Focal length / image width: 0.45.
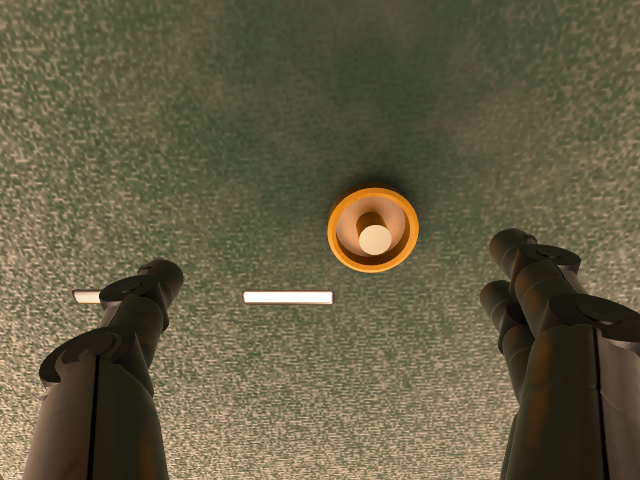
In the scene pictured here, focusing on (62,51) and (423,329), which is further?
(423,329)

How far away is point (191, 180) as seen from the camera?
23.3 centimetres

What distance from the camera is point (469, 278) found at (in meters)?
0.25

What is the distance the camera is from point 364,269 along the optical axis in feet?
0.75

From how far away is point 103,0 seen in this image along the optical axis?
0.19m

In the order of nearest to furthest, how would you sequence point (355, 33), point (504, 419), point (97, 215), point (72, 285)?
point (355, 33) < point (97, 215) < point (72, 285) < point (504, 419)

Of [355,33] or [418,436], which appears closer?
[355,33]

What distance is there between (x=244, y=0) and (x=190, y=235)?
6.72 inches

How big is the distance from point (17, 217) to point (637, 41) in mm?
469

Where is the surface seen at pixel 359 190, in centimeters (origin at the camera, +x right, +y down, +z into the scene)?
(2.7, -3.4, 20.8)

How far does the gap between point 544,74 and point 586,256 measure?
0.481 ft

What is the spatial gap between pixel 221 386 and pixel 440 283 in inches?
9.59

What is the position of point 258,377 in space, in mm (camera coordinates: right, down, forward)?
(-63, 141, 306)

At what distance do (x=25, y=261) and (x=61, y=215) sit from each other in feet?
0.21

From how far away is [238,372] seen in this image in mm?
305

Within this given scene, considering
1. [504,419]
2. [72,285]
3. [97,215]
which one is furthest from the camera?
[504,419]

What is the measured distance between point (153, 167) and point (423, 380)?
0.31 m

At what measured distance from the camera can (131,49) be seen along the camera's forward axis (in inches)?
7.92

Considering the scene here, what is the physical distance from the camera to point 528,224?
9.20 inches

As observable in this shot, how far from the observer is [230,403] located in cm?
32.2

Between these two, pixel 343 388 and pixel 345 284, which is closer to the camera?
pixel 345 284

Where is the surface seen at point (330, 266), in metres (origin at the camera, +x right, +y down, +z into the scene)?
(0.009, 0.023, 0.255)

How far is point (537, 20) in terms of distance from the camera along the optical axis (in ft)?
0.61
